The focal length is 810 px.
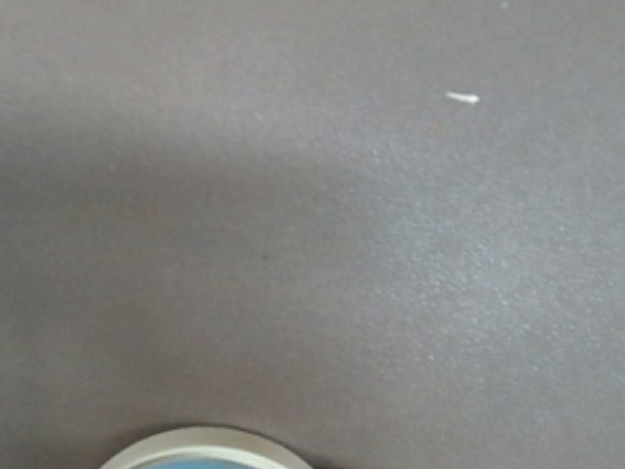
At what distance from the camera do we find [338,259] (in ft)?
0.550

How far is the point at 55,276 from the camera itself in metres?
0.163

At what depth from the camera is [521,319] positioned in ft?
0.560

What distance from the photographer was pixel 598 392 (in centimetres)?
17.2

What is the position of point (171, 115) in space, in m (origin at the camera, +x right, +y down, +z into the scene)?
(-0.029, -0.024, 0.165)

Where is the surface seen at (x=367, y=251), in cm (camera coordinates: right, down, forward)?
(1.1, 0.4, 16.8)

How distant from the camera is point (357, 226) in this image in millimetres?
168

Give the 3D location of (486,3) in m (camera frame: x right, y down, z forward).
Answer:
(0.036, -0.048, 0.170)

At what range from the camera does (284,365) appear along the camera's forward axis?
167 millimetres

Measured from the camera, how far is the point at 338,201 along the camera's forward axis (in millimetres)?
168

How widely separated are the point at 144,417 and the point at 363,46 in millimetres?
89

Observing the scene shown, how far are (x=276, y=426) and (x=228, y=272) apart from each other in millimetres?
34

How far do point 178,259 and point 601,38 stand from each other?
98 millimetres

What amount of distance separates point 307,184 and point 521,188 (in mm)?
44

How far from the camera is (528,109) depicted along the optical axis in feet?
0.559

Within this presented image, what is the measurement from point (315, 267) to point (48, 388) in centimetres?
6.1

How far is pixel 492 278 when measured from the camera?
0.170 metres

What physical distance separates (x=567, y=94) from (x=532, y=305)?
4.4 centimetres
